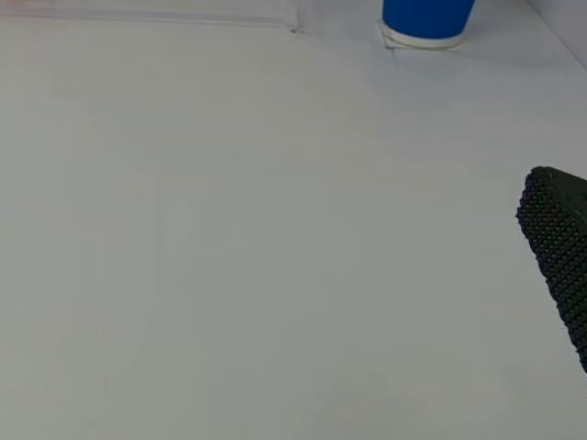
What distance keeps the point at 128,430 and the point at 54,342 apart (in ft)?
0.17

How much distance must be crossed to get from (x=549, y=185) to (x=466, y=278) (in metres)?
0.21

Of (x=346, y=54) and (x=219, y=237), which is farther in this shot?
(x=346, y=54)

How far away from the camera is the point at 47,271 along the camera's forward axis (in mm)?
300

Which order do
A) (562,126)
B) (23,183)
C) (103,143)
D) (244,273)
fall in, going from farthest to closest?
(562,126) > (103,143) > (23,183) > (244,273)

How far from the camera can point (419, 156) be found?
407 mm

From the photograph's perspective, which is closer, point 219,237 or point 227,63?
point 219,237

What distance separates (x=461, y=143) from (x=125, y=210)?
0.20m

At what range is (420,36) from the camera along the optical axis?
51.7 cm

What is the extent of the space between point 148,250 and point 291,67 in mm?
206

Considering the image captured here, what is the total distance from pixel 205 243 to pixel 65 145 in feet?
0.36

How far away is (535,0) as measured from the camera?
0.60m

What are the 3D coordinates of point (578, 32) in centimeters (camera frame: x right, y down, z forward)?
(19.7, -13.2, 53.3)

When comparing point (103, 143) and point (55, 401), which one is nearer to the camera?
point (55, 401)

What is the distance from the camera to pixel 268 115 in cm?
42.5

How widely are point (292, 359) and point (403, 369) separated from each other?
0.04 meters

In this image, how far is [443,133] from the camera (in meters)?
0.43

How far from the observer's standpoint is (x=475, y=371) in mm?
287

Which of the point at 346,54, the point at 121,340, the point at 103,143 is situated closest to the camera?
the point at 121,340

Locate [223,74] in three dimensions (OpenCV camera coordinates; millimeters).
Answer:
(-47, -94, 459)

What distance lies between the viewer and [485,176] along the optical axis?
39.9cm

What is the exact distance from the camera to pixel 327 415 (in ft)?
0.86

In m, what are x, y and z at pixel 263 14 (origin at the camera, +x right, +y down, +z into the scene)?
(-0.024, -0.151, 0.530)
